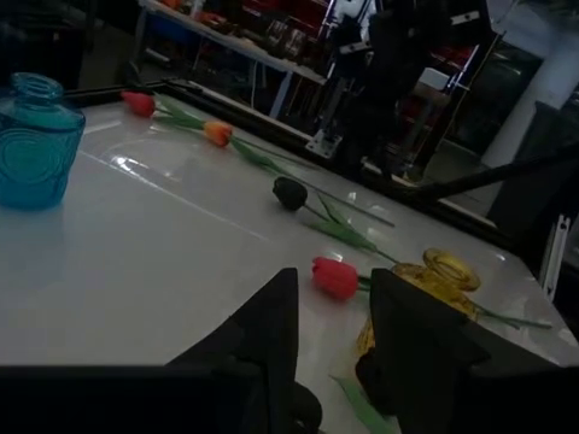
(1) Give the coordinates of the red flower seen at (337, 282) relative to where the fingertips meet when the gripper is closed, in centimeters, camera axes x forward, y left, z up.
Solution: (25.8, -2.4, -3.9)
(2) Give the vector from the gripper fingertips to the leaf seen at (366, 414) in centimeters, in the camera frame with x forward, y left, z up.
Solution: (14.0, -3.2, -10.5)
